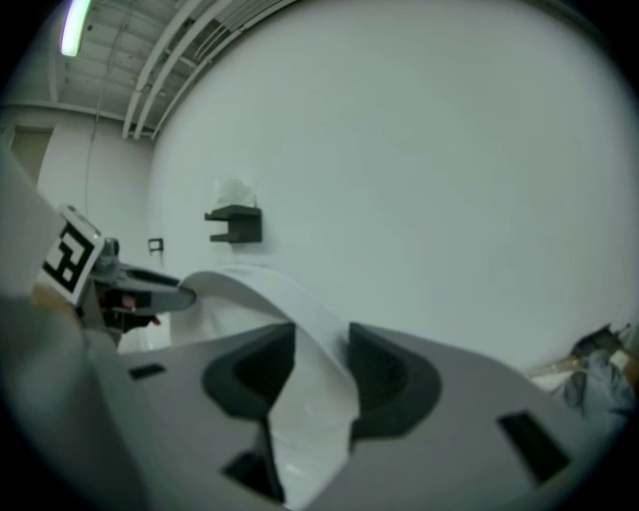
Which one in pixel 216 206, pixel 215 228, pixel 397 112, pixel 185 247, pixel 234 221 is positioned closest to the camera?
pixel 397 112

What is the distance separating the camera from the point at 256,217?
42.8cm

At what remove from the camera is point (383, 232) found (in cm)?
30.1

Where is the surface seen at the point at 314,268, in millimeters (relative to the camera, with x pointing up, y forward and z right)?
(-31, 376, -11)

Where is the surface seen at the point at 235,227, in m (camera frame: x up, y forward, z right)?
(0.093, 0.474, -0.280)

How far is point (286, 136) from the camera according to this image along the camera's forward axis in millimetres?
366

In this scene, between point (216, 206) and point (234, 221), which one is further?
point (234, 221)

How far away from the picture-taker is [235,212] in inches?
13.99

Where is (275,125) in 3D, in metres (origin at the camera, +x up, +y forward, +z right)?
(0.394, 0.378, -0.134)

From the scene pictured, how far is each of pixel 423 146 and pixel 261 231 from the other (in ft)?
1.489

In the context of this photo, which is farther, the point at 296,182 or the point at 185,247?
the point at 185,247

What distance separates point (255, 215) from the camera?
1.358 feet

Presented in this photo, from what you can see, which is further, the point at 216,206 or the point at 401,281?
the point at 216,206

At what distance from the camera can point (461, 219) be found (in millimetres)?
233

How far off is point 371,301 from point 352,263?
9.5 centimetres

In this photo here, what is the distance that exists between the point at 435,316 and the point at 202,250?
850 mm

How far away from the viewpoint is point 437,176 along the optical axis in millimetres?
241

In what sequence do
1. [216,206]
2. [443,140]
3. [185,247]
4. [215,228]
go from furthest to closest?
[185,247] > [215,228] > [216,206] > [443,140]

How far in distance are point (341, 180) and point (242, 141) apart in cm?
41.8

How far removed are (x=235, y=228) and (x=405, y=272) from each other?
50.7 cm

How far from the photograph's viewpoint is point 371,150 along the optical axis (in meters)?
0.286

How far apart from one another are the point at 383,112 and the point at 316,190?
24.6cm

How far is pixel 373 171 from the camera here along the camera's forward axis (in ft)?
0.956
